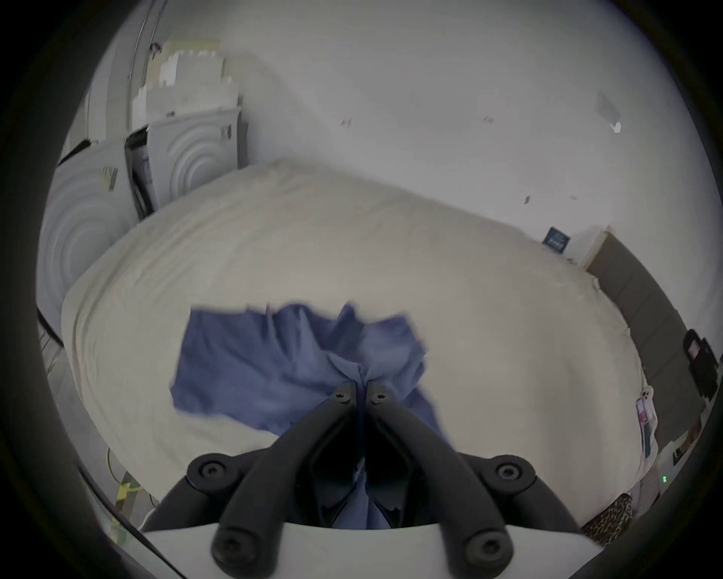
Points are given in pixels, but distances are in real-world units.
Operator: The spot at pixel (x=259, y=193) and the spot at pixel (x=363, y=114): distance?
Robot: about 0.638 m
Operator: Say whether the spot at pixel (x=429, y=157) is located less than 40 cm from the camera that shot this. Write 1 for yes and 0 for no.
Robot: 0
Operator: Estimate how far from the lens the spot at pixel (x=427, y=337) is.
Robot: about 0.323 m
